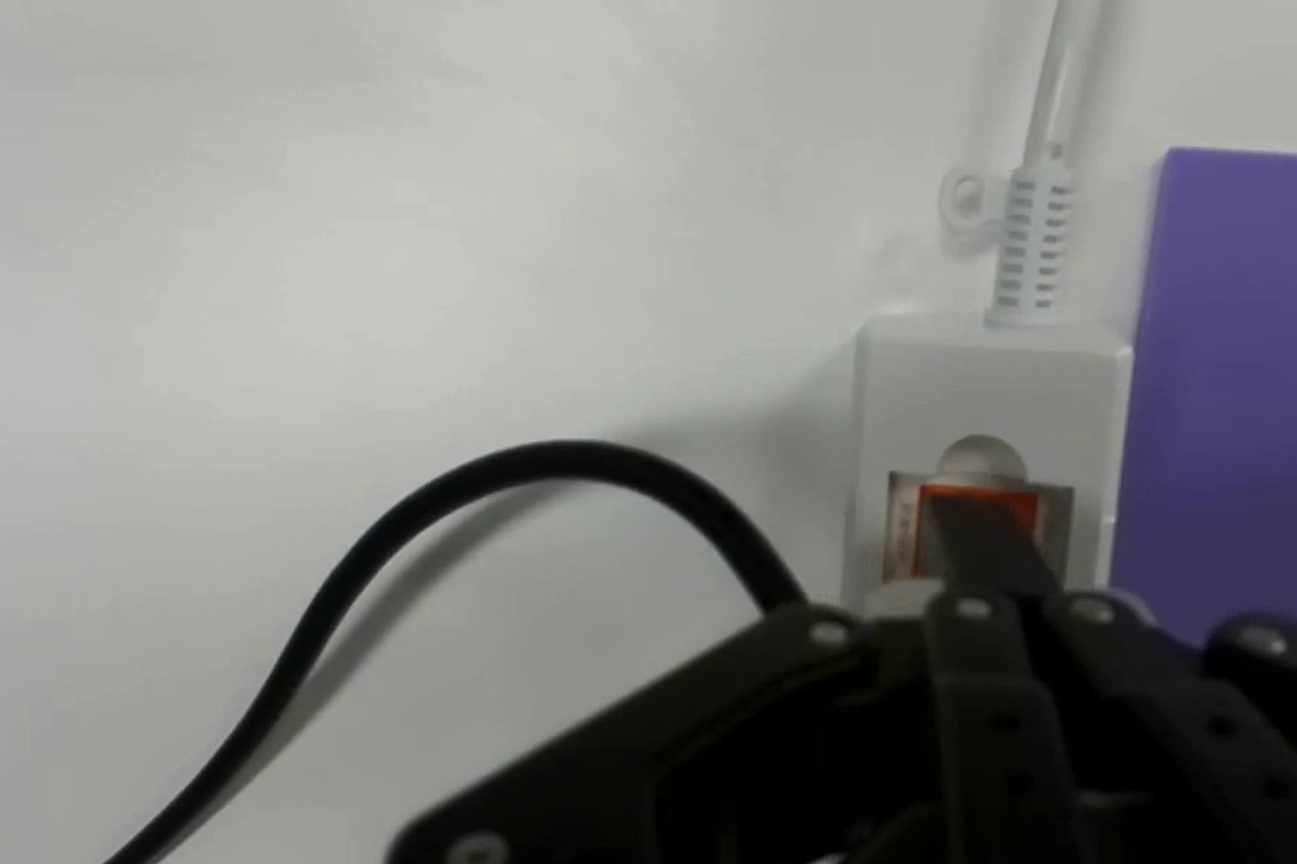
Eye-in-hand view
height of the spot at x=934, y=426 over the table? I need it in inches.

approximately 1.7 inches

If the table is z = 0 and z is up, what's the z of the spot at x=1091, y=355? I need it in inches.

approximately 1.7 inches

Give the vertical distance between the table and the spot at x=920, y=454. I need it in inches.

approximately 1.7 inches

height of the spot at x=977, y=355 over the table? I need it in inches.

approximately 1.7 inches

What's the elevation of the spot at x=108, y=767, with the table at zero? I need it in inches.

approximately 0.0 inches

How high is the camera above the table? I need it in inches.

approximately 8.7 inches

